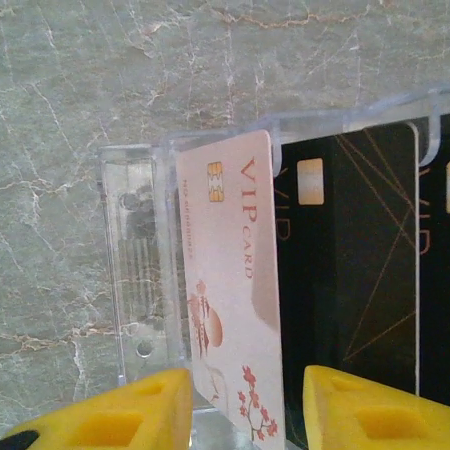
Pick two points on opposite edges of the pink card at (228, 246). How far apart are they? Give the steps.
Real size ≈ 8.5 cm
Edge pixels: (222, 141), (241, 430)
Apparent size = sqrt((241 - 222)^2 + (430 - 141)^2) = 290 px
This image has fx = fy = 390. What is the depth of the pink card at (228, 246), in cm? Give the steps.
Depth = focal length * real size / apparent size = 390 * 8.5 / 290 = 11.4 cm
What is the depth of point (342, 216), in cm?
8.8
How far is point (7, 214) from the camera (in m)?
0.152
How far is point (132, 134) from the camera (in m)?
0.156
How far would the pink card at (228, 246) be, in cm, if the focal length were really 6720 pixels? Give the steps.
Depth = focal length * real size / apparent size = 6720 * 8.5 / 290 = 197.0 cm
